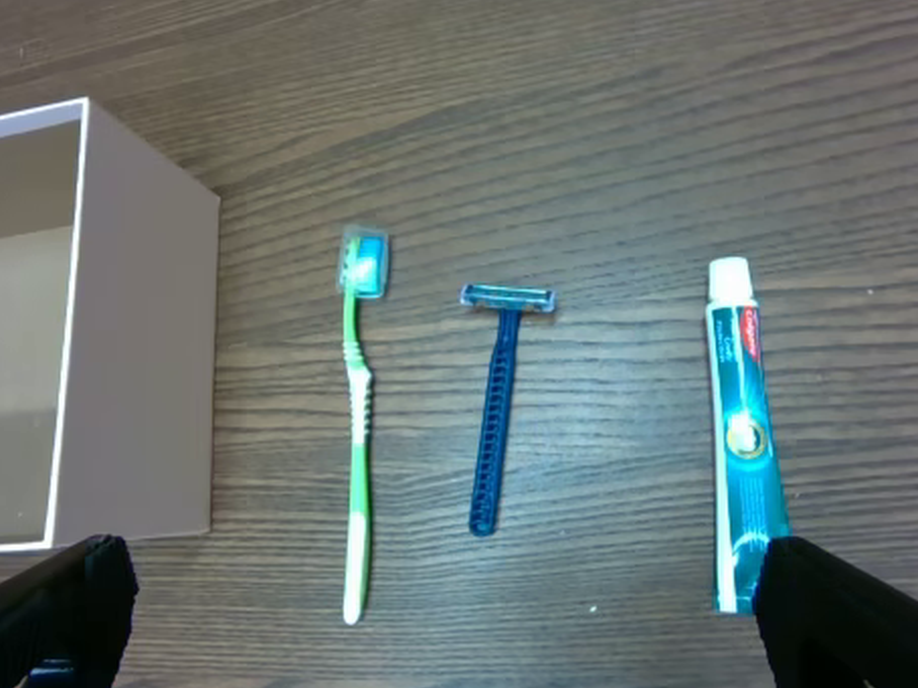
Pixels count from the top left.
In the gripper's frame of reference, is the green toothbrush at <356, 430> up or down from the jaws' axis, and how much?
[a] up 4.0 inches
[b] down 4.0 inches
b
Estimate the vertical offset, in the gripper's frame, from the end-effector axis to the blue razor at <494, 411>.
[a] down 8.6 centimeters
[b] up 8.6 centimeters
a
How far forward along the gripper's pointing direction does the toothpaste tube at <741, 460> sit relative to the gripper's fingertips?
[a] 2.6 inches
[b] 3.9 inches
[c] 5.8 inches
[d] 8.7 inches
c
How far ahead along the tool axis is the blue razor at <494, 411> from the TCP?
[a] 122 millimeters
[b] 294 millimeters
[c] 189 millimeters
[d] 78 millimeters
c
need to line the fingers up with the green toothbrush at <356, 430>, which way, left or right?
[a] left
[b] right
a
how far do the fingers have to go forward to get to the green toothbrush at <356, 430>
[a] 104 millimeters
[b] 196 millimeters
b
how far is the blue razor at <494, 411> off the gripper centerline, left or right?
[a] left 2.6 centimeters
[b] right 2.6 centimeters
b
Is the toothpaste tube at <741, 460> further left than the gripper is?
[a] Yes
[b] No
b
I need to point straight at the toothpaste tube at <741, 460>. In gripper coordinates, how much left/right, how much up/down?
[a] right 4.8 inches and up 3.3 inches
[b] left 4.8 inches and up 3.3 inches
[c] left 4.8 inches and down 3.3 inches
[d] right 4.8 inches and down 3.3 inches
d
